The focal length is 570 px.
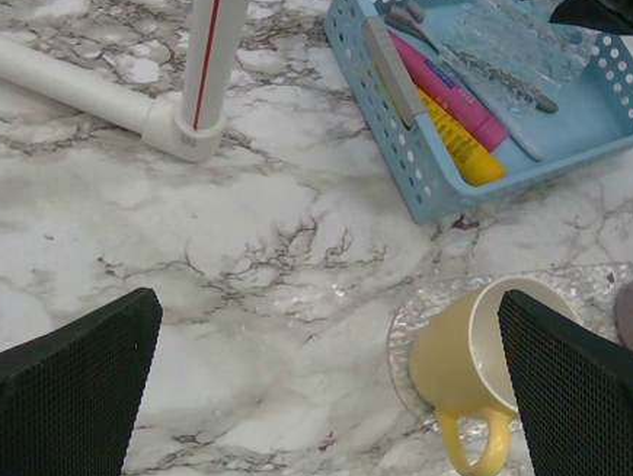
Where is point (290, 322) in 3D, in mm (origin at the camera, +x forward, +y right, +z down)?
(390, -17, 57)

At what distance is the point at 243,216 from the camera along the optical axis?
40.6 cm

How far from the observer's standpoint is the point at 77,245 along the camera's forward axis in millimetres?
367

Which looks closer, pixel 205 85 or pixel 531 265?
pixel 205 85

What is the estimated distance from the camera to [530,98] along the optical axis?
0.500 meters

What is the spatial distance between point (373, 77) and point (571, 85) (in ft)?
0.803

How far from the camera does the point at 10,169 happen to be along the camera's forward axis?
37.1 cm

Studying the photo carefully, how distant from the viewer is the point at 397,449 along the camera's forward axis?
0.382 meters

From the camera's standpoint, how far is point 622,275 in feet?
1.604

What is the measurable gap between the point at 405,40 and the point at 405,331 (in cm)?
26.0

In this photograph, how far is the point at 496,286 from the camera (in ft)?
1.070

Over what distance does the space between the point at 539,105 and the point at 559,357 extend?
0.466m

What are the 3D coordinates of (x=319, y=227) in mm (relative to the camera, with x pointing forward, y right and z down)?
(420, 3, -8)

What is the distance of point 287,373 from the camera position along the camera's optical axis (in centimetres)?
37.8

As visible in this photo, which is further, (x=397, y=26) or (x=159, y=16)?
(x=397, y=26)

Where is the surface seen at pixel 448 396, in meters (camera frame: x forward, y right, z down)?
(0.340, 0.080, 0.096)

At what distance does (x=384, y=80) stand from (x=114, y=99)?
18.1 cm

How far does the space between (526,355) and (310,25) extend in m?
0.413

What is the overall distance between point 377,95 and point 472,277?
0.159m

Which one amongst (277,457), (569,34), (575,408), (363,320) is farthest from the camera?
(569,34)

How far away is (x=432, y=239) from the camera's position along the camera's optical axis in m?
0.445

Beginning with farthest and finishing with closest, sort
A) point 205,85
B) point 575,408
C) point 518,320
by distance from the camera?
1. point 205,85
2. point 518,320
3. point 575,408
